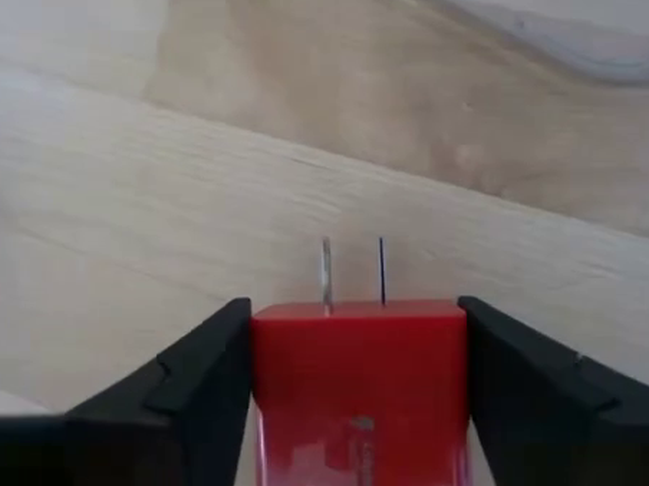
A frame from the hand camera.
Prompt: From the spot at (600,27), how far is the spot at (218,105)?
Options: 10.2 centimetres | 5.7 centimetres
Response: 10.2 centimetres

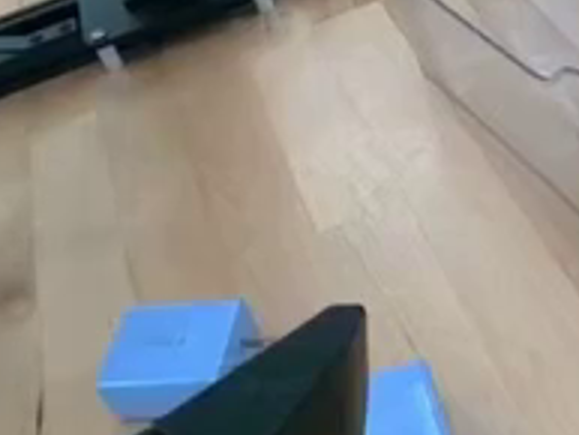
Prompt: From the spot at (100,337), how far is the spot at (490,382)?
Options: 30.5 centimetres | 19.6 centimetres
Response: 19.6 centimetres

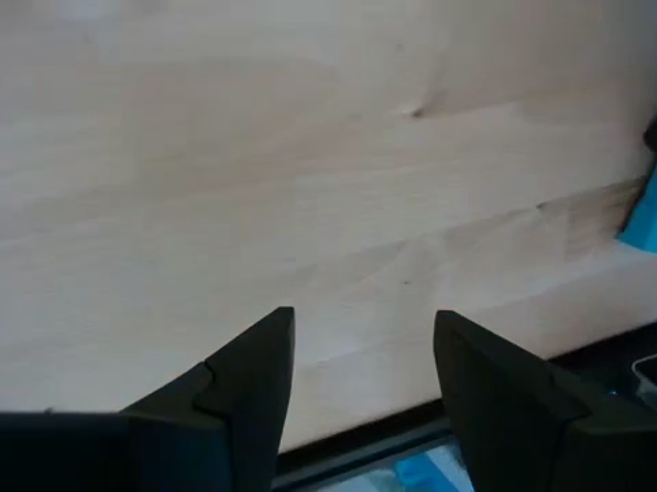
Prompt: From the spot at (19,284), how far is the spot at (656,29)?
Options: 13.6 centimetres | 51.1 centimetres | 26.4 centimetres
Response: 26.4 centimetres

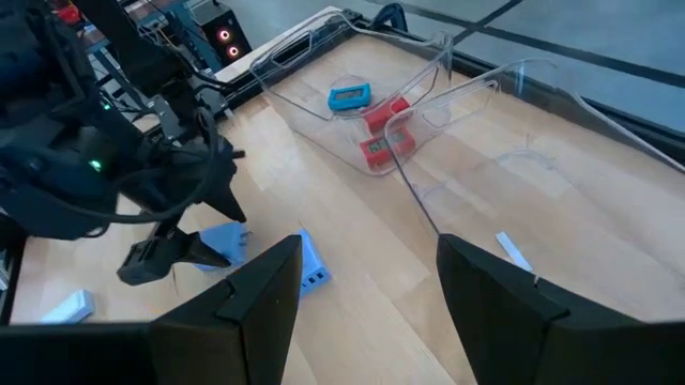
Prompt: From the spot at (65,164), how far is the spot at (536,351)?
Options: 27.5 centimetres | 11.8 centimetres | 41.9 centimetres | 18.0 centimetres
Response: 27.5 centimetres

